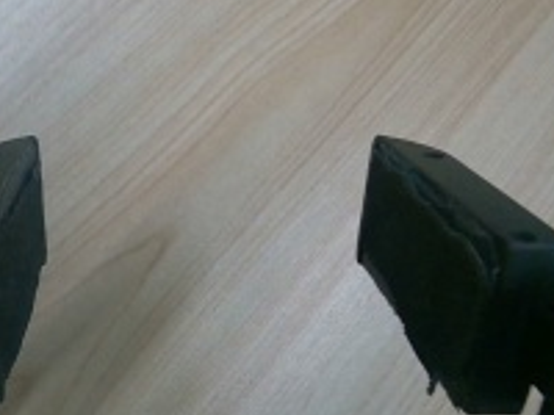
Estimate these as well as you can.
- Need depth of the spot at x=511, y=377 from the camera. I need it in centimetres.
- Roughly 8.5 cm from the viewpoint.
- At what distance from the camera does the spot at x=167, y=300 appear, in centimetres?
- Approximately 14.9 cm.
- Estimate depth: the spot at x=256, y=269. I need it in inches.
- 6.3 in or so.
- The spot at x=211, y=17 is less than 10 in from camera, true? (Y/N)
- Y
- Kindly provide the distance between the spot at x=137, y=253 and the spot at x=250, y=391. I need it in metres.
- Close to 0.045 m.
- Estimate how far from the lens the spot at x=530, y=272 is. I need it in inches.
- Maybe 3.1 in.
